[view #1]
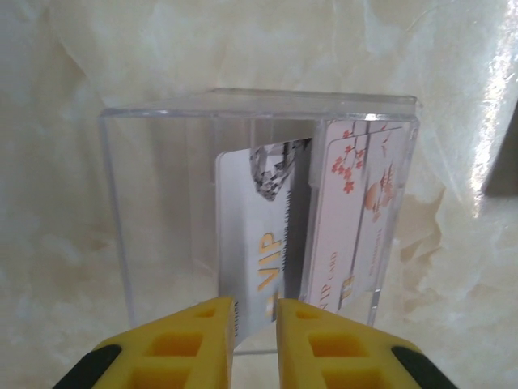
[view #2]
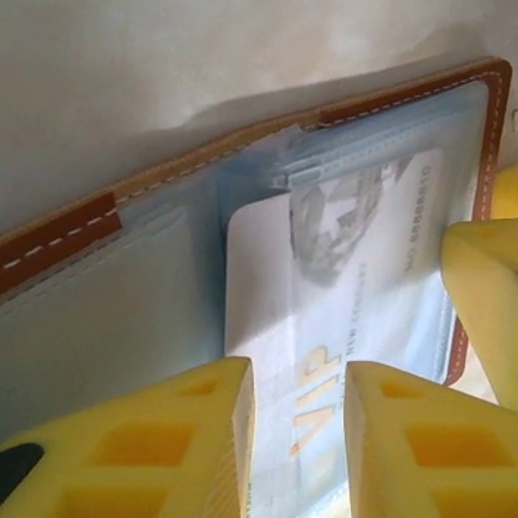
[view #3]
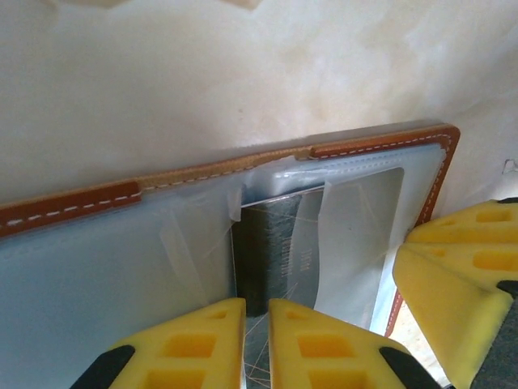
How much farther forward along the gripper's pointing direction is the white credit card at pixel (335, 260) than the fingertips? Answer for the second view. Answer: 23 millimetres
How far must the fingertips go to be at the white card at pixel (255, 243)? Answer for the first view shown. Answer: 35 millimetres
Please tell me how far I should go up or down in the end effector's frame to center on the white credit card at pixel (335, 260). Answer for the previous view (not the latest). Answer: 9 millimetres up
